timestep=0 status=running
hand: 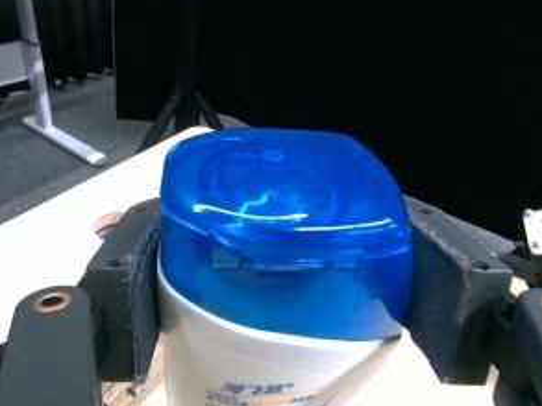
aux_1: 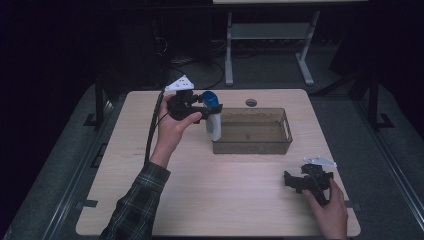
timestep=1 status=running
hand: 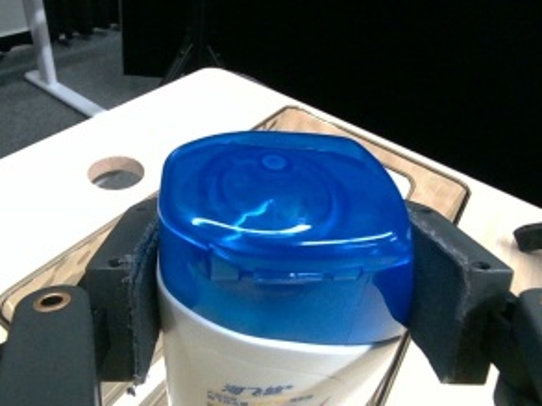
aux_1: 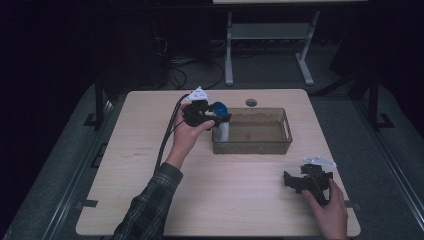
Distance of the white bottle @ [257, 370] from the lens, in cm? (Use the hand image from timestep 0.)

About 7.7 cm

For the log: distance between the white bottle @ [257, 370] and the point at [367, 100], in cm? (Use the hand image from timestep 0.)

About 106.9 cm

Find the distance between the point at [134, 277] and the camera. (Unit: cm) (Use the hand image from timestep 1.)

About 7.0 cm

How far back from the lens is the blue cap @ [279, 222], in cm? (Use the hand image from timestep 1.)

About 7.3 cm

